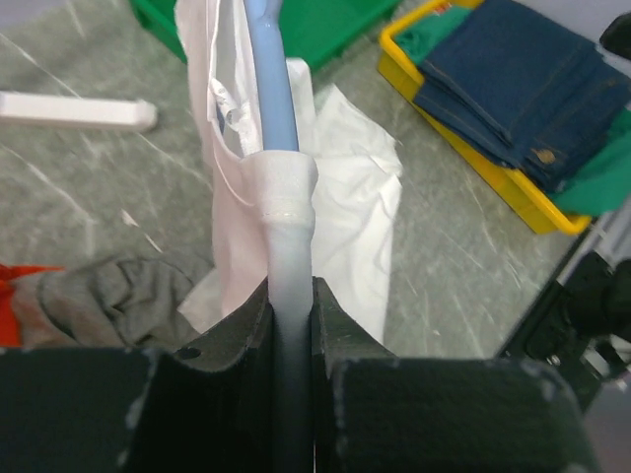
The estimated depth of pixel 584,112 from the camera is 54.3 cm.
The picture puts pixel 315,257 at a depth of 46.5 cm.
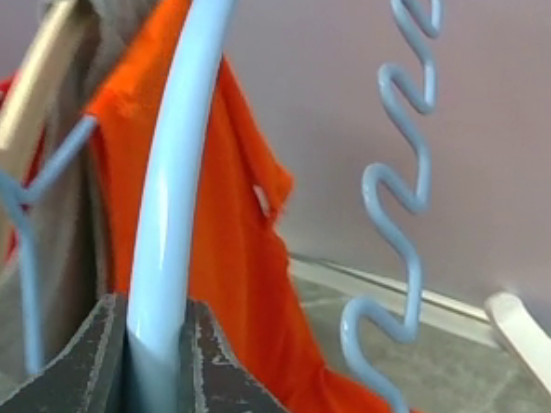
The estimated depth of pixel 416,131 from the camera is 59.0 cm.
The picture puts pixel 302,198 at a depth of 73.0 cm.
